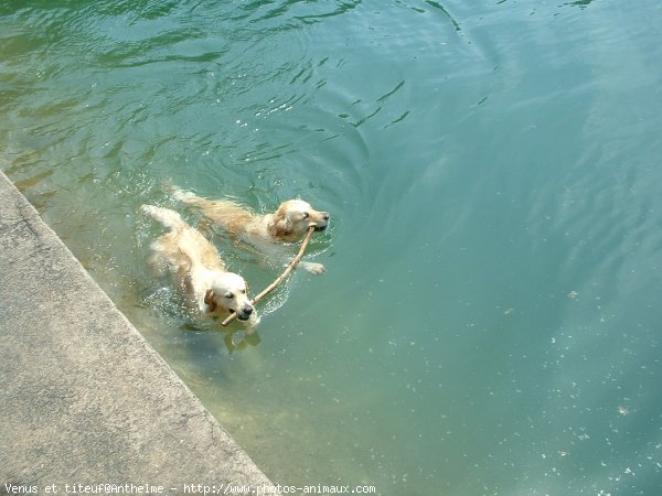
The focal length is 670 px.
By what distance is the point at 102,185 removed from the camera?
7.46 metres

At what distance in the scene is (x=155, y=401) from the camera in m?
3.91

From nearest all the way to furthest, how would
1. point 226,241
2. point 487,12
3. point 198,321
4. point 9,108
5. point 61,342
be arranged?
point 61,342, point 198,321, point 226,241, point 9,108, point 487,12

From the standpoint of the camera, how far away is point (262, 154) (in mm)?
8031

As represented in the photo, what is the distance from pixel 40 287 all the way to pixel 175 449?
1.60 m

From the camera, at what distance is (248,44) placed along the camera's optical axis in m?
9.69

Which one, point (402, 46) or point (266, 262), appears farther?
point (402, 46)

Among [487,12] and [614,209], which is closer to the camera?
[614,209]

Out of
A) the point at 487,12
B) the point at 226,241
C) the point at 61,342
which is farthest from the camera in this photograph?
the point at 487,12

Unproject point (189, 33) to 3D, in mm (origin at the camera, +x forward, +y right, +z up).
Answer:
(9938, -2101, 3180)

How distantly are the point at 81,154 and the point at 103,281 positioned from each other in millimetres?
2315

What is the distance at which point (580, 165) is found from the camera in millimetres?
7520

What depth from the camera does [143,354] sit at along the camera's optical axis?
13.6 ft

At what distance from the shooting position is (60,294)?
4.46 m

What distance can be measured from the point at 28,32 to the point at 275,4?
148 inches

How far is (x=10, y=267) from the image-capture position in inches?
183

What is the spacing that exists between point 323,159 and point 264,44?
2.68 m

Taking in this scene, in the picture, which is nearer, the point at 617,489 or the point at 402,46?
the point at 617,489

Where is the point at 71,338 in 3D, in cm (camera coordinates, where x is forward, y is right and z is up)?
(421, -163, -57)

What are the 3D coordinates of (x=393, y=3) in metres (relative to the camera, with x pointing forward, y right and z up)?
(10.89, 1.01, 3.97)

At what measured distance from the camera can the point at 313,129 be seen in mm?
8406

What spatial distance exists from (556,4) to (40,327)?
956 centimetres

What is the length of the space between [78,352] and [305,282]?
264 centimetres
